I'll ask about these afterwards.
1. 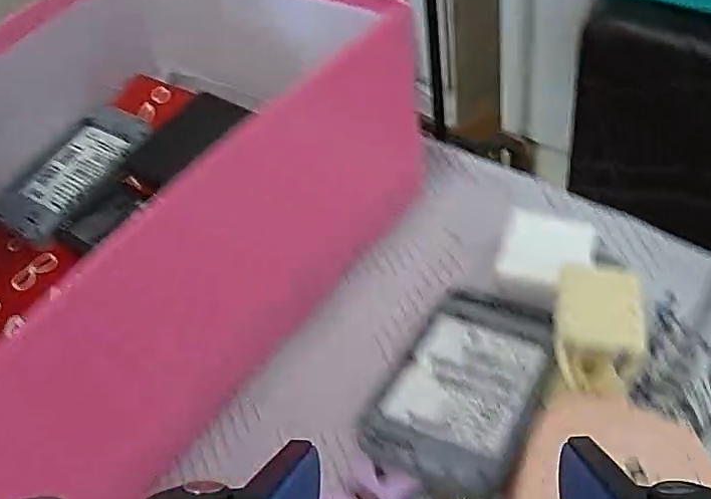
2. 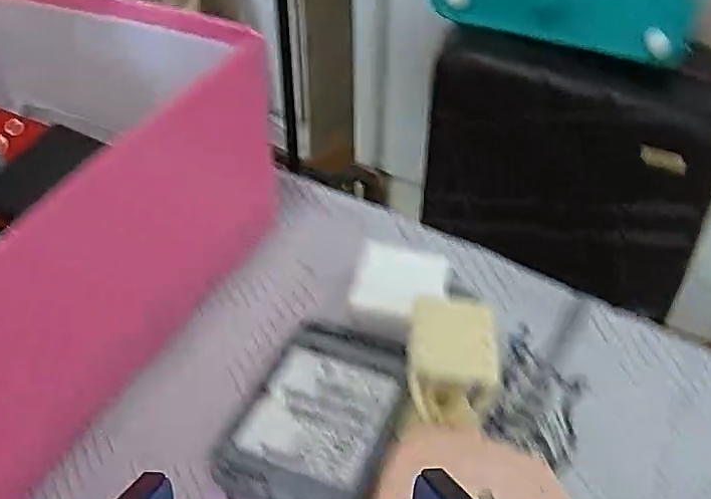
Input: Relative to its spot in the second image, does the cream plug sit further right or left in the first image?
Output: right
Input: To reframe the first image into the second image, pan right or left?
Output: right
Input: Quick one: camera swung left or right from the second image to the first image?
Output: left
